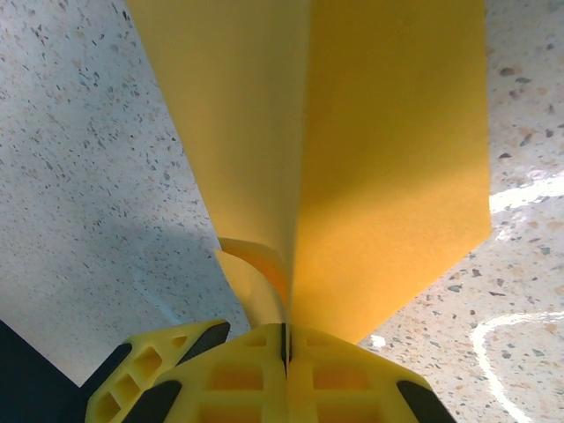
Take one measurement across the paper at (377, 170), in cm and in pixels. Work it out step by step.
Actual size ~ 10.0 cm
Opposite edges: (193, 170), (487, 170)
Size in the image = 487 - 193 = 294 px
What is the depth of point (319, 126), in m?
0.097
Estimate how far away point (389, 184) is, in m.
0.099
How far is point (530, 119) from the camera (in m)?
0.078
